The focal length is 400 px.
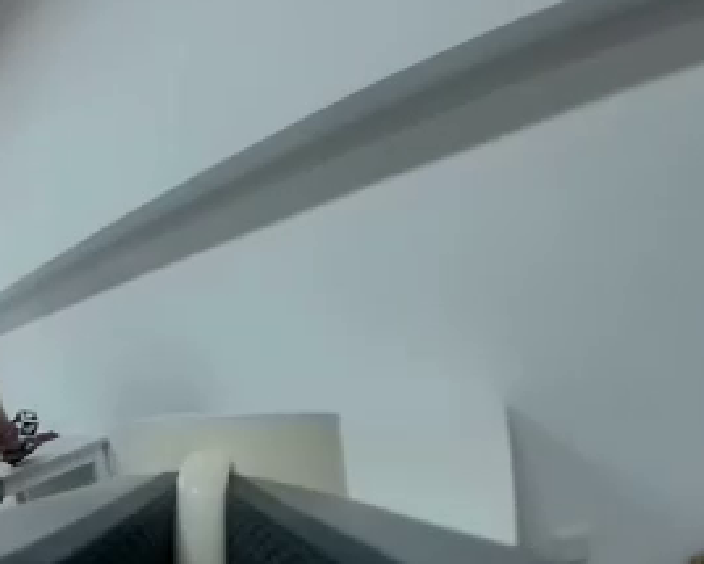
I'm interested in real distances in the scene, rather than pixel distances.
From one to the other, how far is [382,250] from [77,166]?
105.3 centimetres

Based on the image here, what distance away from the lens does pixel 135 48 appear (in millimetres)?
1001

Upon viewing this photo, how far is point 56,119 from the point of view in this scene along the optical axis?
1134mm

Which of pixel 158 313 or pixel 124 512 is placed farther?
pixel 158 313

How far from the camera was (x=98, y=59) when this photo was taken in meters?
1.06

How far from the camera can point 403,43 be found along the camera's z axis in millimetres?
769

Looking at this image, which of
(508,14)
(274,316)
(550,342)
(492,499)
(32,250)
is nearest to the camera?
(492,499)

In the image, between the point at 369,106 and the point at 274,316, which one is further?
the point at 274,316

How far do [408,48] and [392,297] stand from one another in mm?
529

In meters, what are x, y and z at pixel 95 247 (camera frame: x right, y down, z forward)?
(-0.882, -0.126, 1.181)

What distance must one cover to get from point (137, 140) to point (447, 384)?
105.7 cm

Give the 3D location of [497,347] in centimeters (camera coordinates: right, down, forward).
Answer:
(31.5, 13.7, 88.3)

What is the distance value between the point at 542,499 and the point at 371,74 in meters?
0.99

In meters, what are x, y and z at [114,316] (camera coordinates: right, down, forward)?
(-0.821, 0.125, 1.211)

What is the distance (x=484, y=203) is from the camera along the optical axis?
0.87 meters

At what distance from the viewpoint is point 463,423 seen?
85.6cm

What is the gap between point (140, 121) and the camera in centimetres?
99.8

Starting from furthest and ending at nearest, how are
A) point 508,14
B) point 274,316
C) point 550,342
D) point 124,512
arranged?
point 274,316
point 550,342
point 508,14
point 124,512

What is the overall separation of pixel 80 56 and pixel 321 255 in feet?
3.84

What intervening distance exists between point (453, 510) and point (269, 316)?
0.66 metres

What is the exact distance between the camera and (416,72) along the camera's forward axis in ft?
2.59

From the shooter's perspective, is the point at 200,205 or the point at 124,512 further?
the point at 200,205

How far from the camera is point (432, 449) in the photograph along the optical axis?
29.81 inches
